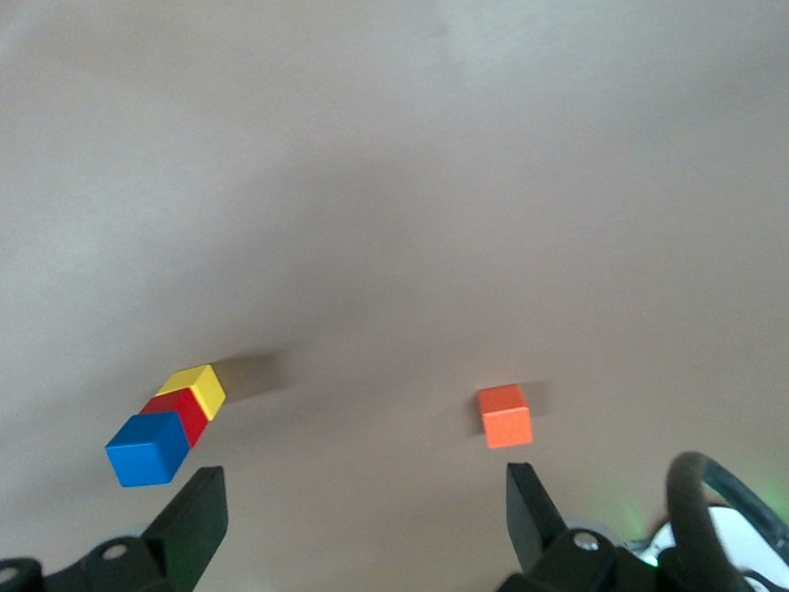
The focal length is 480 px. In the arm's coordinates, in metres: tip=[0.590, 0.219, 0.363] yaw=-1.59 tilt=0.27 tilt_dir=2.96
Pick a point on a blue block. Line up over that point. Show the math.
Blue block: at (149, 449)
Going straight down, the gripper lands at: (398, 225)
Error right in the picture ≈ -0.227 m
Error up in the picture ≈ -0.173 m
Picture right, in the arm's axes = (cos(yaw), sin(yaw)) = (cos(-1.59), sin(-1.59)) = (-0.019, -1.000)
Picture up, in the arm's axes = (-sin(yaw), cos(yaw)) = (1.000, -0.019)
Move = error right * picture right + error up * picture up = -0.227 * (-0.019, -1.000) + (-0.173) * (1.000, -0.019) = (-0.169, 0.230) m
New position = tip + move = (0.590, 0.219) + (-0.169, 0.230) = (0.421, 0.449) m
Distance to move = sqrt((-0.169)^2 + 0.230^2) = 0.285 m
Lined up before the move (within 0.02 m)? 0.285 >= 0.02, so no
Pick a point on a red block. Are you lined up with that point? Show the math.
Red block: at (179, 401)
Going straight down, the gripper lands at: (398, 225)
Error right in the picture ≈ -0.229 m
Error up in the picture ≈ -0.167 m
Picture right, in the arm's axes = (cos(yaw), sin(yaw)) = (cos(-1.59), sin(-1.59)) = (-0.019, -1.000)
Picture up, in the arm's axes = (-sin(yaw), cos(yaw)) = (1.000, -0.019)
Move = error right * picture right + error up * picture up = -0.229 * (-0.019, -1.000) + (-0.167) * (1.000, -0.019) = (-0.163, 0.232) m
New position = tip + move = (0.590, 0.219) + (-0.163, 0.232) = (0.427, 0.451) m
Distance to move = sqrt((-0.163)^2 + 0.232^2) = 0.284 m
Lined up (within 0.02 m)? 0.284 >= 0.02, so no
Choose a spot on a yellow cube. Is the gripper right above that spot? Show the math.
Yellow cube: at (199, 379)
Going straight down, the gripper lands at: (398, 225)
Error right in the picture ≈ -0.226 m
Error up in the picture ≈ -0.166 m
Picture right, in the arm's axes = (cos(yaw), sin(yaw)) = (cos(-1.59), sin(-1.59)) = (-0.019, -1.000)
Picture up, in the arm's axes = (-sin(yaw), cos(yaw)) = (1.000, -0.019)
Move = error right * picture right + error up * picture up = -0.226 * (-0.019, -1.000) + (-0.166) * (1.000, -0.019) = (-0.162, 0.229) m
New position = tip + move = (0.590, 0.219) + (-0.162, 0.229) = (0.428, 0.448) m
Distance to move = sqrt((-0.162)^2 + 0.229^2) = 0.281 m
Lined up (within 0.02 m)? 0.281 >= 0.02, so no
